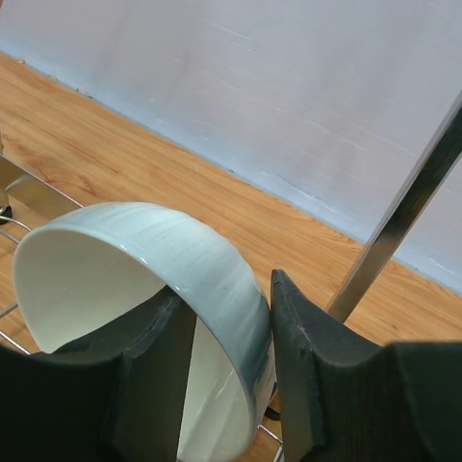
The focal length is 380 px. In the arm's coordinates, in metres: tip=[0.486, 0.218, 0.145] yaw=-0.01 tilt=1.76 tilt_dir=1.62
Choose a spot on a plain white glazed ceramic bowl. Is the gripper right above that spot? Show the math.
Plain white glazed ceramic bowl: at (86, 267)
Where the gripper would land: (233, 277)
Error right in the picture ≈ -0.060 m
Error up in the picture ≈ 0.013 m
Picture right, in the arm's axes = (cos(yaw), sin(yaw)) = (cos(-0.01), sin(-0.01)) = (1.000, -0.010)
Picture up, in the arm's axes = (-sin(yaw), cos(yaw)) = (0.010, 1.000)
Move = error right × picture right + error up × picture up = -0.060 × (1.000, -0.010) + 0.013 × (0.010, 1.000) = (-0.060, 0.014) m
New position = tip + move = (0.486, 0.218) + (-0.060, 0.014) = (0.426, 0.232) m
Distance to move = √((-0.060)² + 0.014²) = 0.062 m
Lined up (within 0.02 m)? 0.062 ≥ 0.02, so no
